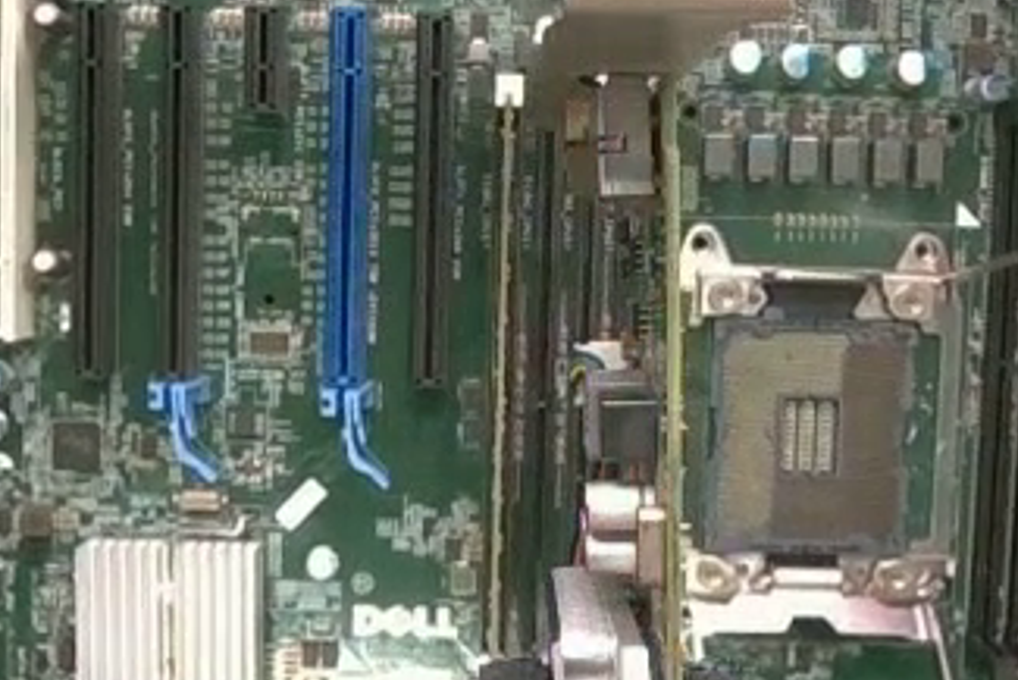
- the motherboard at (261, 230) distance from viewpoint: 30.2 cm
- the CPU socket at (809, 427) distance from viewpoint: 30.9 cm
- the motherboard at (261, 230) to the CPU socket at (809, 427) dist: 14.4 cm
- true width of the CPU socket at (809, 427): 4.8 cm
